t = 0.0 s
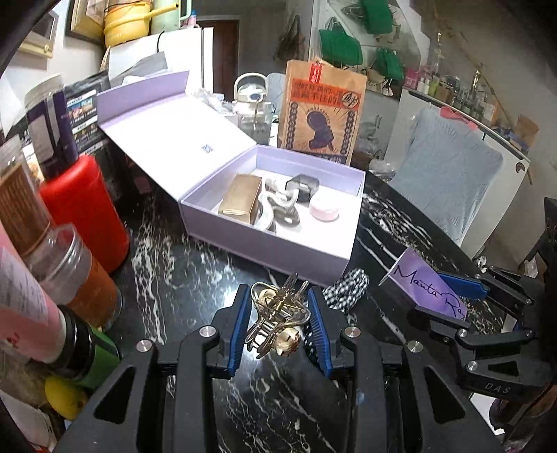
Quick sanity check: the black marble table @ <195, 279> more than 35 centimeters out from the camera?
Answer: no
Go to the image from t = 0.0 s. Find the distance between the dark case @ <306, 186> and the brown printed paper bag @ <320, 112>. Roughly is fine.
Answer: approx. 16 centimeters
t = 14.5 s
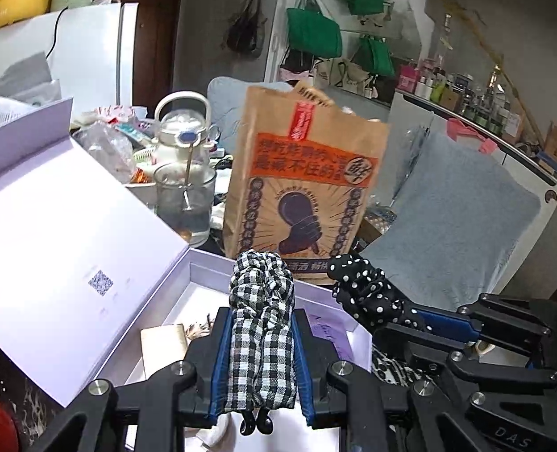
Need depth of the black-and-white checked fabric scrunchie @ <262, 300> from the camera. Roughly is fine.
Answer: approx. 11 centimeters
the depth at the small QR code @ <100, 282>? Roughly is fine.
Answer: approx. 20 centimeters
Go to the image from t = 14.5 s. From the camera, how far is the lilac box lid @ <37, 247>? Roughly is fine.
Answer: approx. 17 centimeters
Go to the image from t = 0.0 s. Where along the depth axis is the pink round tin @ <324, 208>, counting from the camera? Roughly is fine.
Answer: approx. 32 centimeters
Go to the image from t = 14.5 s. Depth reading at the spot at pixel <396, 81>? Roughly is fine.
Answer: approx. 210 centimeters
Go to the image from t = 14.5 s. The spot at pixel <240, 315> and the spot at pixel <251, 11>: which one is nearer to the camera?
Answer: the spot at pixel <240, 315>
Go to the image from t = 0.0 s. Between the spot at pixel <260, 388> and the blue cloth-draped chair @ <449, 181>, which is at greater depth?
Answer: the blue cloth-draped chair @ <449, 181>
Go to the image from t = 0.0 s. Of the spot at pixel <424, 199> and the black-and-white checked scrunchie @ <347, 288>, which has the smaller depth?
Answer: the black-and-white checked scrunchie @ <347, 288>
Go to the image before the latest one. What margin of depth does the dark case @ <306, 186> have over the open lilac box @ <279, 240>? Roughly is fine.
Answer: approx. 11 centimeters
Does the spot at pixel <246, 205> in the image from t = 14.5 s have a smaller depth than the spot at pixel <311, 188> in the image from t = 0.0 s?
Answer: yes
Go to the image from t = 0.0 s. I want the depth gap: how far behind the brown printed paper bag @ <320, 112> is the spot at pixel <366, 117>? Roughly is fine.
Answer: approx. 159 centimeters
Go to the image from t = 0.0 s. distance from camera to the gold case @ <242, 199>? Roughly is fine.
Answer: approx. 29 centimeters
